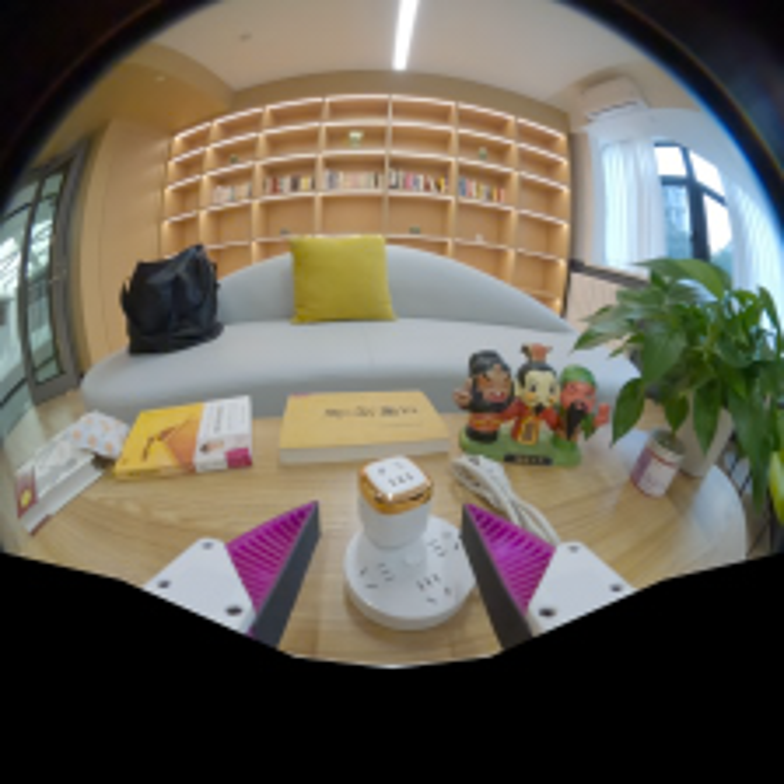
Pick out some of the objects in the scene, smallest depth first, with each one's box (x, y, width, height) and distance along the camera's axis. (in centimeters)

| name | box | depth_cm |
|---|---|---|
| white power cable | [452, 455, 108, 91] | 28.1 |
| colorful figurine set | [455, 343, 154, 123] | 35.1 |
| black leather bag | [119, 245, 105, 109] | 72.8 |
| yellow pillow | [290, 234, 106, 88] | 109.6 |
| light gray sofa | [80, 245, 557, 179] | 125.6 |
| wooden bookshelf | [161, 94, 409, 218] | 219.3 |

